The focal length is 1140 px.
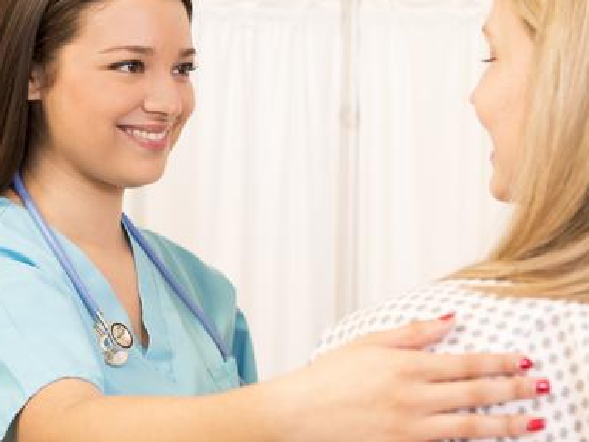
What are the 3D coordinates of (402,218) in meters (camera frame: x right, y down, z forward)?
(0.22, 0.00, 2.28)

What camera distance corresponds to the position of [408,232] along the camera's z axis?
7.48 feet

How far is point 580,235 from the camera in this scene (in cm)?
90

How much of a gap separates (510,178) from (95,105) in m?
0.61

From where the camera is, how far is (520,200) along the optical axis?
94cm

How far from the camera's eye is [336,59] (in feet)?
7.52

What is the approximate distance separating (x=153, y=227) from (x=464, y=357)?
1.57 m

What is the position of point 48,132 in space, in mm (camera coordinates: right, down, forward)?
(-308, -111, 1447)

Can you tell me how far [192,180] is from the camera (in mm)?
2326

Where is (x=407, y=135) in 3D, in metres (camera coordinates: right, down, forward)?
(0.23, -0.17, 2.27)

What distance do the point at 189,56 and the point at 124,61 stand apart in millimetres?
119

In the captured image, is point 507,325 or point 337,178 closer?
point 507,325

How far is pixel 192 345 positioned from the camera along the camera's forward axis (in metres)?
1.52

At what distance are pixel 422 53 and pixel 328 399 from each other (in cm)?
147

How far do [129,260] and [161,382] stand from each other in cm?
20

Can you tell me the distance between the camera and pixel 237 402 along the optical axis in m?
0.93

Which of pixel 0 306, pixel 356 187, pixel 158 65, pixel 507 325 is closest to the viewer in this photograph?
pixel 507 325

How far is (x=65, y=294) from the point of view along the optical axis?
1.33 m

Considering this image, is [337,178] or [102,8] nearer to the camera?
[102,8]

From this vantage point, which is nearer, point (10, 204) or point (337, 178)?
point (10, 204)

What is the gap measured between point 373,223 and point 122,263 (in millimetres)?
874

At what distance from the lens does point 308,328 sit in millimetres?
2348

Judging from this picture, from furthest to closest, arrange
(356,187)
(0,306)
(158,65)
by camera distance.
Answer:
(356,187) > (158,65) > (0,306)
